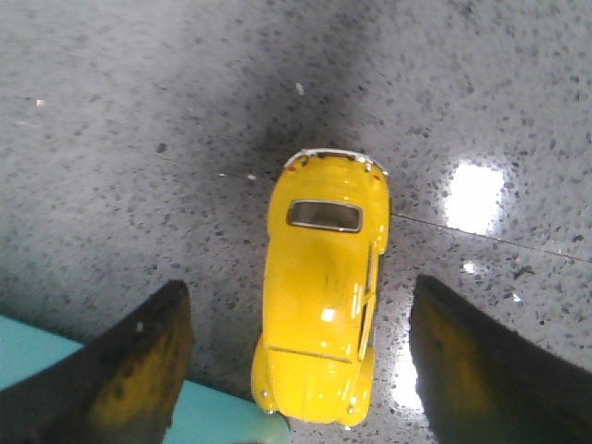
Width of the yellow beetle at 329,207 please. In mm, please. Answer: Approximately 39 mm.
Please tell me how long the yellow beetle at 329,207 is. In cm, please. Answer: Approximately 9.9 cm.
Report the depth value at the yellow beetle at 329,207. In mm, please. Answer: Approximately 159 mm.
